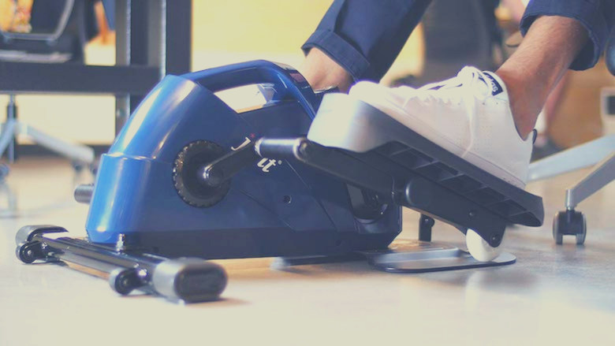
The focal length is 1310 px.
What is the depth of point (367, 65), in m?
2.108
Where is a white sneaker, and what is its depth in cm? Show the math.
Pixel: (460, 119)
Opposite edges: (357, 83), (531, 150)
Apparent size = √((531 - 357)² + (150 - 83)²) = 186 px
True size ≈ 25.6 cm
Depth = focal length × true size / apparent size = 1310 × 25.6 / 186 = 180.3 cm
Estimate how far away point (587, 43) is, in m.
1.954
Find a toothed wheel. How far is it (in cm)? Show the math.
Pixel: (194, 174)
Opposite edges: (195, 142), (200, 207)
Apparent size = √((200 - 195)² + (207 - 142)²) = 65 px
True size ≈ 9.1 cm
Depth = focal length × true size / apparent size = 1310 × 9.1 / 65 = 183.4 cm
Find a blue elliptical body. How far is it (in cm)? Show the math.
Pixel: (251, 191)
Opposite edges: (102, 155), (398, 207)
Apparent size = √((398 - 102)² + (207 - 155)²) = 301 px
True size ≈ 42.5 cm
Depth = focal length × true size / apparent size = 1310 × 42.5 / 301 = 185.0 cm
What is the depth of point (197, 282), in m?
1.632
